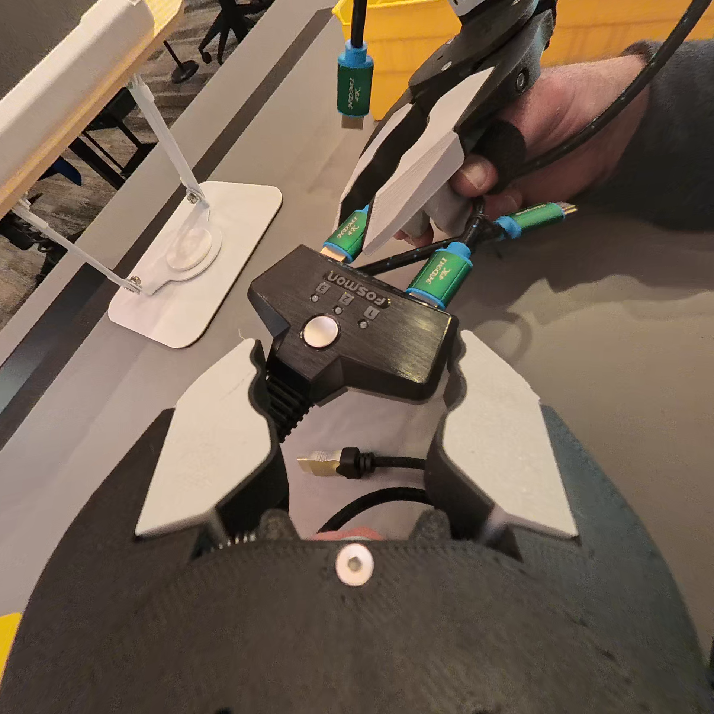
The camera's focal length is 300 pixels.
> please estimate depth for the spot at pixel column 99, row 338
roughly 36.2 centimeters
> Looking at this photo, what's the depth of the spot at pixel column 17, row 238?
roughly 129.4 centimeters
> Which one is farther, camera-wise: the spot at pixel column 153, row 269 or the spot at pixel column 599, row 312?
the spot at pixel column 153, row 269
